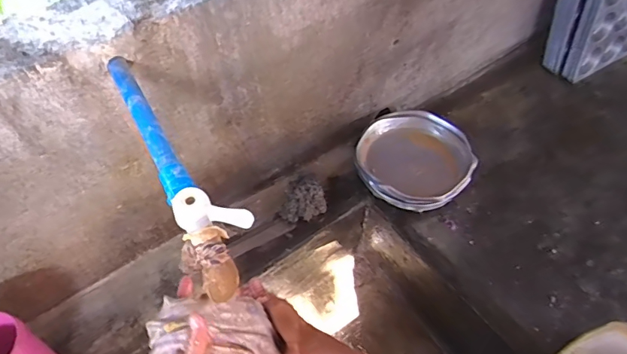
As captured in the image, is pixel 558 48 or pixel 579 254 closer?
pixel 579 254

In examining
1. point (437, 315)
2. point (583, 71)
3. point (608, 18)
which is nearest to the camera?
point (437, 315)

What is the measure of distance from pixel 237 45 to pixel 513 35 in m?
0.669

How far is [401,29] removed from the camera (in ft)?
2.431

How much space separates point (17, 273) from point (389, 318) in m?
0.638

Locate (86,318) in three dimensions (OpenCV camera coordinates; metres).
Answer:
(-0.351, 0.218, 0.676)

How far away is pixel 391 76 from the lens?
2.669ft

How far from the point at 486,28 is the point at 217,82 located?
0.600m

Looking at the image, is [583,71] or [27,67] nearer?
[27,67]

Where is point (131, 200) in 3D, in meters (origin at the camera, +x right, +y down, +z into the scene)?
(-0.266, 0.035, 0.639)

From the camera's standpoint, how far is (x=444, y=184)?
0.736 m

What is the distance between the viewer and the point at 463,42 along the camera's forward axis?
89.6cm

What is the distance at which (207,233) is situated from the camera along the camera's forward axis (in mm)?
369

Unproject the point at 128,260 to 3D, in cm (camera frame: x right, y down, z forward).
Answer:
(-29.9, 13.4, 70.6)

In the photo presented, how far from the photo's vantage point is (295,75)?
67.1 cm

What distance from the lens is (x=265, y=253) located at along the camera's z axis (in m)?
0.719

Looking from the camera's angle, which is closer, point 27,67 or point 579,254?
point 27,67

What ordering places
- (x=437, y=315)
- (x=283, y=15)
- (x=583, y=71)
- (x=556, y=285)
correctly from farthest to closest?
(x=583, y=71), (x=437, y=315), (x=556, y=285), (x=283, y=15)

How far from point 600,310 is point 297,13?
62.7 centimetres

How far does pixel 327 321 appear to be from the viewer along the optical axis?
883 mm

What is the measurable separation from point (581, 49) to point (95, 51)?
36.16 inches

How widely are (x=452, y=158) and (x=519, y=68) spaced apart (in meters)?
0.359

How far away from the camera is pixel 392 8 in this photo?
2.270 feet
